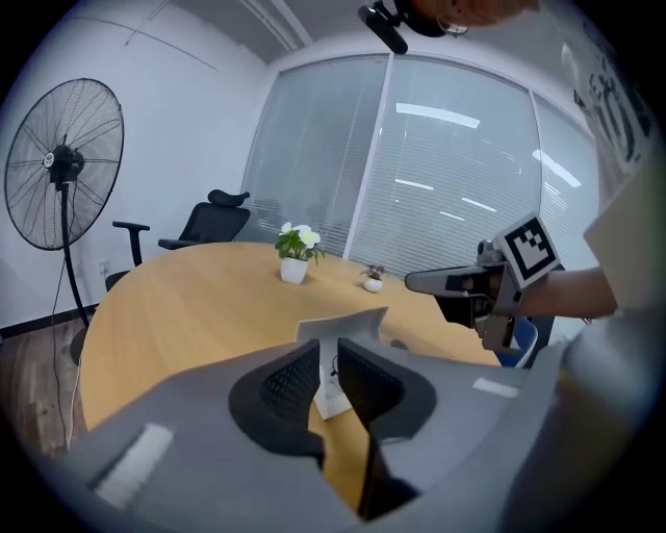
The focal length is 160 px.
[request] Depth-wise, how much farther is the case located at (335,329) than the point at (439,288) in centimetres?
[reply] 4.6 cm
[request] How far away from the viewer does the point at (233,315) sit in centimetres?
[reply] 22.6 cm
[request] Okay, the point at (315,196) versus the point at (313,305): which one's closer to the camera?
[reply] the point at (313,305)
[request] Please report the distance between the lens and the point at (357,157). Give it in centimetres.
[reply] 86.4 cm
[request] Camera-wise, the point at (349,219) or the point at (382,339), which is closer?
[reply] the point at (382,339)
